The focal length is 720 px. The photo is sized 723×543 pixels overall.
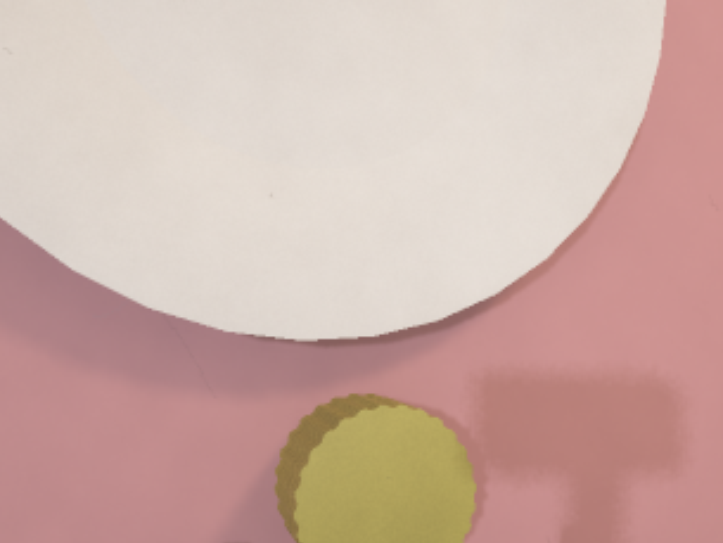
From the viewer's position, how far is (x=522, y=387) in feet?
0.666

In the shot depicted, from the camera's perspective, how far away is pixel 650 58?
0.201 m

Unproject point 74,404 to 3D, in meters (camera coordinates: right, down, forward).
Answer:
(-0.066, 0.031, 0.169)

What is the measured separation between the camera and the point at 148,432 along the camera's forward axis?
17.3 cm

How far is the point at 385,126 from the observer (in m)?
0.191

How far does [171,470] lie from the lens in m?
0.175

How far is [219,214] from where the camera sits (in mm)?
170

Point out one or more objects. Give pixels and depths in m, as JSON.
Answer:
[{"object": "plate", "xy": [257, 1], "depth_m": 0.183}, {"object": "cap", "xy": [375, 494], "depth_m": 0.163}]

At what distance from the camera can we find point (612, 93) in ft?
0.652

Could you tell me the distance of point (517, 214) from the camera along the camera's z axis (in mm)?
189
